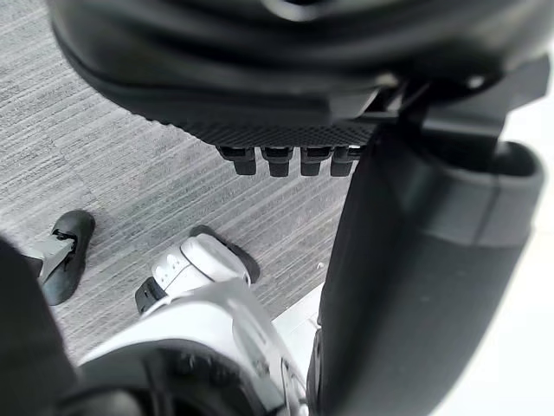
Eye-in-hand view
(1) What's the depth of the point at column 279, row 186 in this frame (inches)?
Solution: About 25.6 in.
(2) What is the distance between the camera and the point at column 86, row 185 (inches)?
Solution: 20.6 in or so.
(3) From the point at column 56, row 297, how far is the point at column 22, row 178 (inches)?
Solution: I'd say 9.3 in.
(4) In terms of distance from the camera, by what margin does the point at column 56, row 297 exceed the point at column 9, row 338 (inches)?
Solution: Around 17.1 in deeper.
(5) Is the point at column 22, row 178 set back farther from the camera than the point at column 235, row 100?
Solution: Yes
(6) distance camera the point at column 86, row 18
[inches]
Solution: The depth is 1.6 in.
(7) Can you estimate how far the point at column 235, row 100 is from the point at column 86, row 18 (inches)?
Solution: The distance is about 1.0 in.
